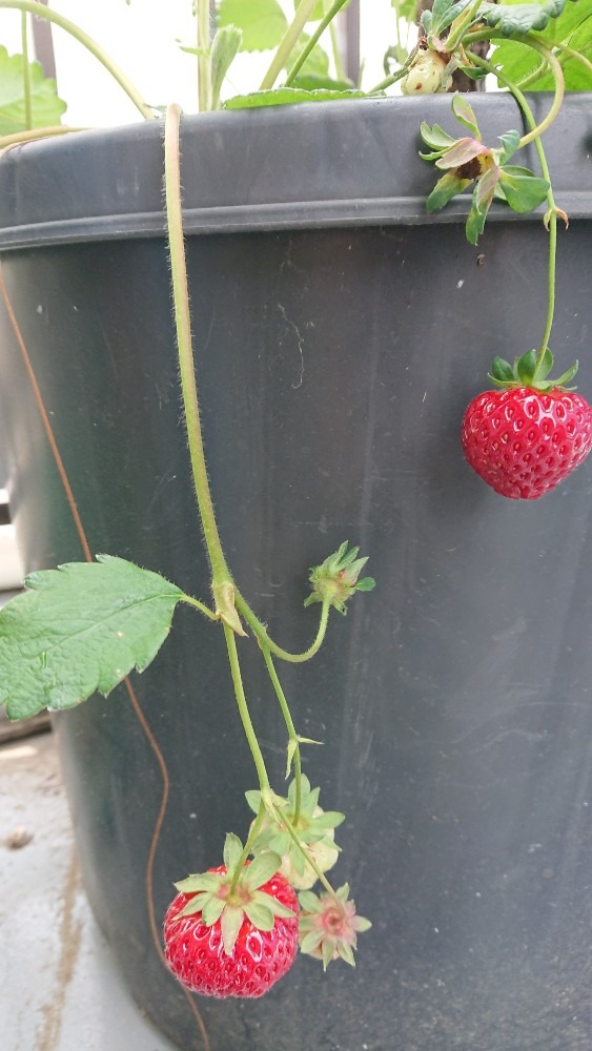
Prompt: I want to know how far the hairy green stem located at 185,348 is from the ripe red strawberry located at 233,927. Measure in inches.
Response: 5.0

Prompt: Quick sanity check: the green leaflet located at 287,98 more than 14 inches out from the camera?
Response: no

Prompt: Please report the distance between the lens and the ripe red strawberry located at 233,927. Measure in inches.
Response: 9.0

